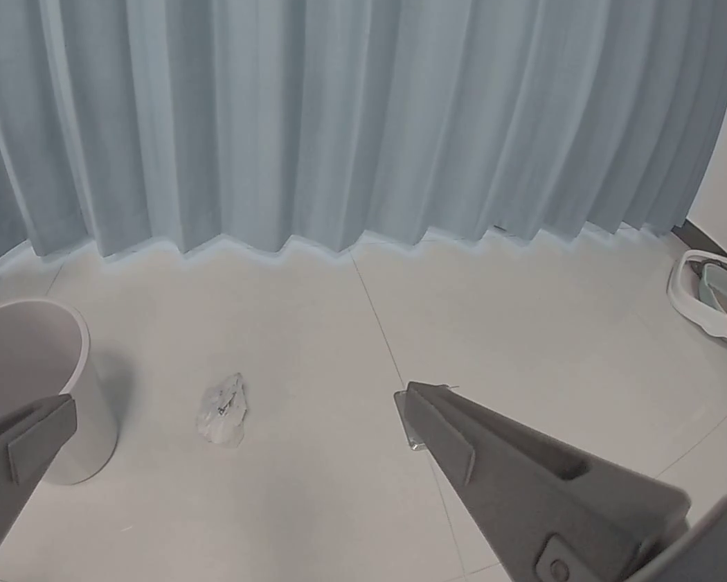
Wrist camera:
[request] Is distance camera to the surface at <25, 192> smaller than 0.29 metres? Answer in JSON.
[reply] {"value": false}
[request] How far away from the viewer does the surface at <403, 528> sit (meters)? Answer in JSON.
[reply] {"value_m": 0.521}
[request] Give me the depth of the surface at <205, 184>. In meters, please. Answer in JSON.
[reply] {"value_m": 0.768}
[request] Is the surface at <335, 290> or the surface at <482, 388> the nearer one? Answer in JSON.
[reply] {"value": "surface at <482, 388>"}
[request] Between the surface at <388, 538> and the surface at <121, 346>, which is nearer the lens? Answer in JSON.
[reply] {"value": "surface at <388, 538>"}
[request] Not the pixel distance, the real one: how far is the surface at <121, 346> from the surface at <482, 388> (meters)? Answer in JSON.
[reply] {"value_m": 0.734}
